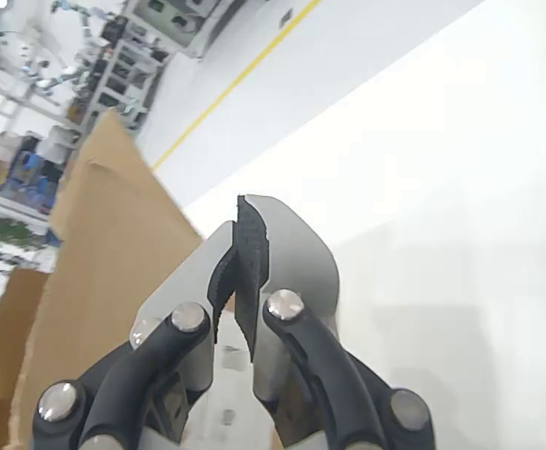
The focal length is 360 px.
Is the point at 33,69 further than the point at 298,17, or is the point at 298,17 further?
the point at 33,69

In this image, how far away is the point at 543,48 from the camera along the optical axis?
0.918ft

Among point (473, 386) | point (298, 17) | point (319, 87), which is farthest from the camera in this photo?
point (298, 17)

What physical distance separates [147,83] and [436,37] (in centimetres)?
530.4

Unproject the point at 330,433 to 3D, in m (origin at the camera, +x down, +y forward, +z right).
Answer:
(0.037, 0.063, 0.010)

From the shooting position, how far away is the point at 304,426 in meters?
0.077

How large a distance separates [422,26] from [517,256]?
51.85 inches

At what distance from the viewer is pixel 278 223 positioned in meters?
0.105

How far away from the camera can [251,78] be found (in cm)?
237.1

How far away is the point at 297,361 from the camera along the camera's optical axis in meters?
0.078

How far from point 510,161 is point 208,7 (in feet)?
11.460

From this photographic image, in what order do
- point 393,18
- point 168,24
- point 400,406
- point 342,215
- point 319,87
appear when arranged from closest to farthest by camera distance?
point 400,406
point 342,215
point 393,18
point 319,87
point 168,24

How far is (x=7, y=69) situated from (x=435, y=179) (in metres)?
7.090

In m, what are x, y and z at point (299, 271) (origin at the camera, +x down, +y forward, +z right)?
(0.013, 0.095, 0.006)

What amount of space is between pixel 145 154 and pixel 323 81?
307.8cm

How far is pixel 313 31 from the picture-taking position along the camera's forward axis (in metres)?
1.905

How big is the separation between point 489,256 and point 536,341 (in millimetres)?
64

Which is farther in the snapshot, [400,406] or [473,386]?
[473,386]

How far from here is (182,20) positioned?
3.274 m

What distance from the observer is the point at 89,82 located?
4.703 metres

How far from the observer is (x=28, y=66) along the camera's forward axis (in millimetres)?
5246

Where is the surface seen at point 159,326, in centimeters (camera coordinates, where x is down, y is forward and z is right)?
(2.4, 7.8, -2.7)

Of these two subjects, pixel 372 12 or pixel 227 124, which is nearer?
pixel 372 12
